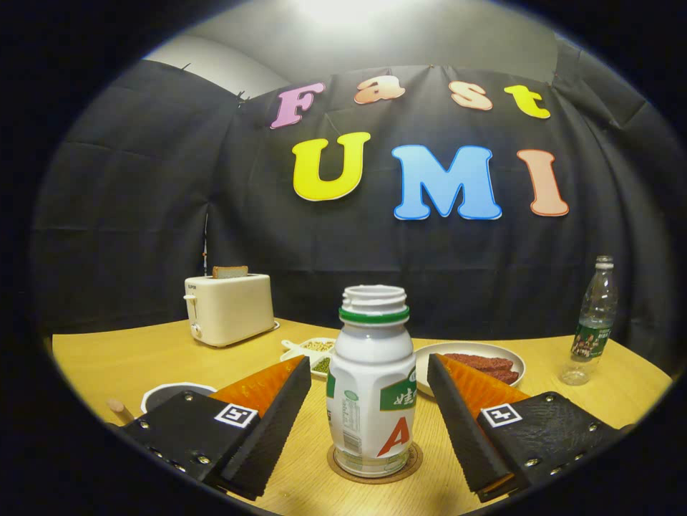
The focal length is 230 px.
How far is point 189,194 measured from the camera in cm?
112.6

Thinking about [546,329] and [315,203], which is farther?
[315,203]

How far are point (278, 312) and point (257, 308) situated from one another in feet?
1.344

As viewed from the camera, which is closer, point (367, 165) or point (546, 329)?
point (546, 329)

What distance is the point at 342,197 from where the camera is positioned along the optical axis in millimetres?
863

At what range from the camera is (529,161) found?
548 mm

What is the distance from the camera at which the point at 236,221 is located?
114.4 centimetres

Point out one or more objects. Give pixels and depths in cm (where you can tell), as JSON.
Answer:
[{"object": "cream toaster", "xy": [229, 309], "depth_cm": 51.3}, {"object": "dark round cup", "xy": [169, 394]}, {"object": "white plate", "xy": [499, 351], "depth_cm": 29.2}, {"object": "wooden stick", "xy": [121, 411]}, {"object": "white bottle", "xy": [372, 387]}, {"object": "clear plastic water bottle", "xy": [593, 322]}]

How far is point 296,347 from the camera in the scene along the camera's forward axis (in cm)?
44.1

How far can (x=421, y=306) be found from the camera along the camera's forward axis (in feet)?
2.337

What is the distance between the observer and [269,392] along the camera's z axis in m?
0.094

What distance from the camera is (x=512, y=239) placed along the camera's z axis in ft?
1.930

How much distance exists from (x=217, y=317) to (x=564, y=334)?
1.045 meters

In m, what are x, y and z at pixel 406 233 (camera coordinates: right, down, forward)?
(0.205, -0.091, 0.742)

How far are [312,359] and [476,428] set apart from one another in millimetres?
379

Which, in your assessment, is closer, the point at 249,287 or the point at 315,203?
the point at 249,287

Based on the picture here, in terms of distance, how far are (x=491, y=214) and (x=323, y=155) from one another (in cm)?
71.8

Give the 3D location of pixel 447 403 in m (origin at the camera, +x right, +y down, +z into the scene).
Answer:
(0.050, 0.084, 0.088)
